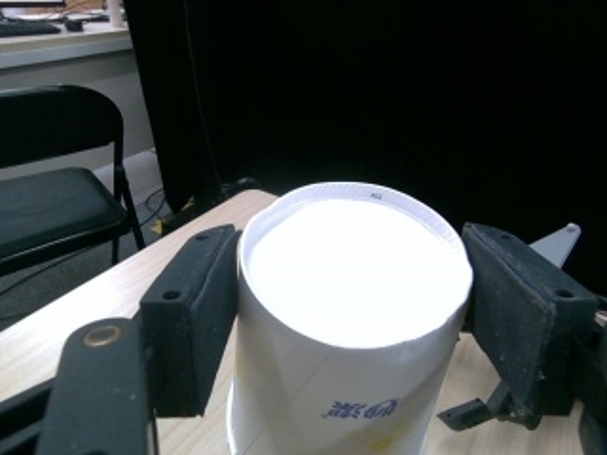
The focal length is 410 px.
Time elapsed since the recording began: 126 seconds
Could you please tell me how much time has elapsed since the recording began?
126 seconds

How far are the top white paper cup near (353, 313) and the spot at (346, 399) from each other (mm)?
17

For this image, determine the depth of the top white paper cup near (353, 313). Measure in mm.
84

In this picture, how far from the camera is the spot at (351, 416) (mm)?
85

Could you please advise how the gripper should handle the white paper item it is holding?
Please grip it gently by its sides, as thin paper walls can be crushed easily.

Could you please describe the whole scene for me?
A dark two-fingered gripper is holding a white, cylindrical paper item with some blue printing on its side, above a light wood-grain table. A black curtain or cloth fills much of the background. To the left there is a black chair, with part of a desk behind it.

distance camera the spot at (325, 383)
Measure in mm.
82

